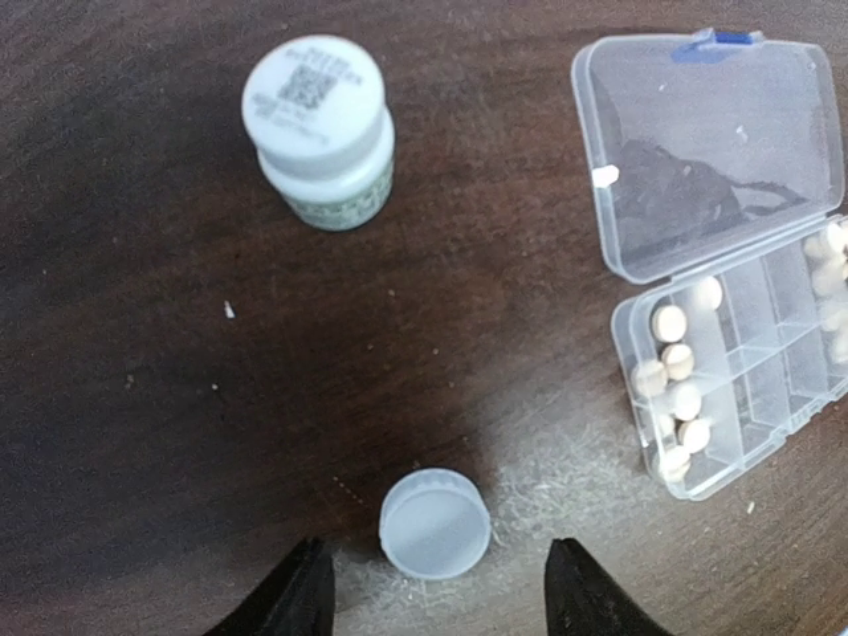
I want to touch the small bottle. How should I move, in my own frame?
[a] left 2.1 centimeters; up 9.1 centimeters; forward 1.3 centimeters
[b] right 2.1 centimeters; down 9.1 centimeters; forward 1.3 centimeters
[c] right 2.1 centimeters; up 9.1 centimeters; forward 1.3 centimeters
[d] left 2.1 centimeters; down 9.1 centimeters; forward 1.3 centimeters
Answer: [a] left 2.1 centimeters; up 9.1 centimeters; forward 1.3 centimeters
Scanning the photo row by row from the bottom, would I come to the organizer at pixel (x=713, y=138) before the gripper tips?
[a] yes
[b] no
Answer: [b] no
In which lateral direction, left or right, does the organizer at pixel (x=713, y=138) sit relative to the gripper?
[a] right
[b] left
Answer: [a] right
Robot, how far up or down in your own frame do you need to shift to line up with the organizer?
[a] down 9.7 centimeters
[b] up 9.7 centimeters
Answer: [b] up 9.7 centimeters
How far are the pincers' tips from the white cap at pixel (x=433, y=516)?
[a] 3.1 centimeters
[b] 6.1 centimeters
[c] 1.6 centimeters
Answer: [c] 1.6 centimeters
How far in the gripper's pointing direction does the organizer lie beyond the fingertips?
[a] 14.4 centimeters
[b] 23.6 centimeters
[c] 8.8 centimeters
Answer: [c] 8.8 centimeters
